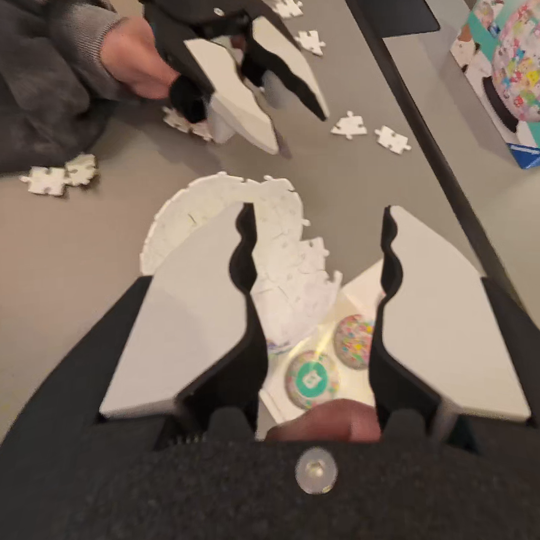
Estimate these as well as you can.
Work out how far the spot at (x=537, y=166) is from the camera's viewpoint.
Approx. 34.4 centimeters.
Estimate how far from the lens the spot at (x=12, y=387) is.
Approx. 28.9 centimeters.
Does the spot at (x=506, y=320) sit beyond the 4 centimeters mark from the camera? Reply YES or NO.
YES.
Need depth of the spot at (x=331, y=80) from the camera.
Approx. 37.0 centimeters.
